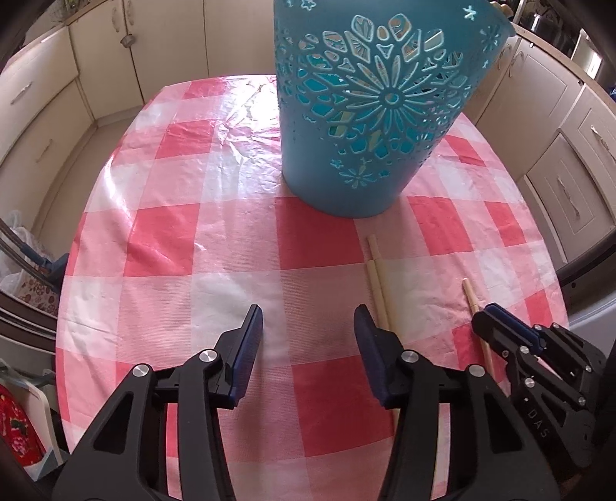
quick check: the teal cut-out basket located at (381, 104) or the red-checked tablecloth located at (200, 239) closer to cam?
teal cut-out basket

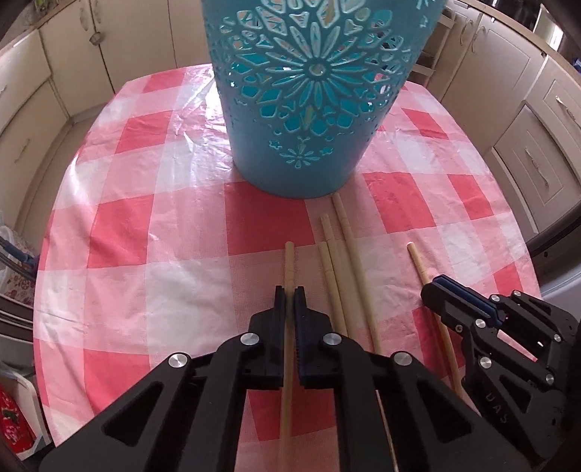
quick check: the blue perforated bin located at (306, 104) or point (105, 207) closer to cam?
blue perforated bin located at (306, 104)

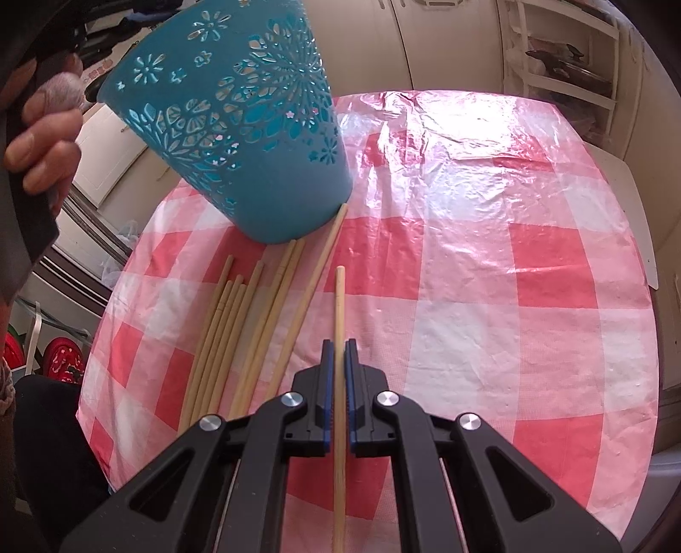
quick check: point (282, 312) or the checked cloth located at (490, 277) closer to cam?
checked cloth located at (490, 277)

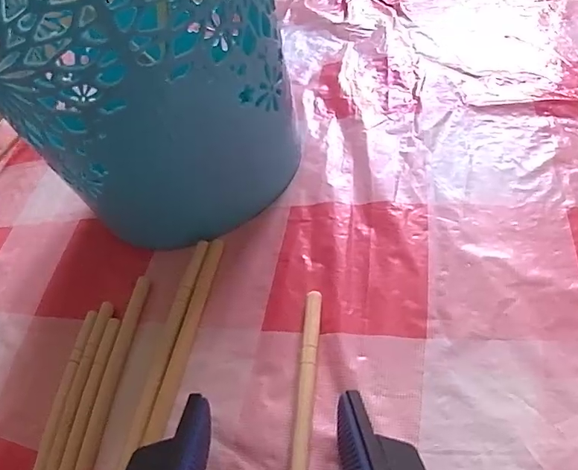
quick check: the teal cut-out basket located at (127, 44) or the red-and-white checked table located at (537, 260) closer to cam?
teal cut-out basket

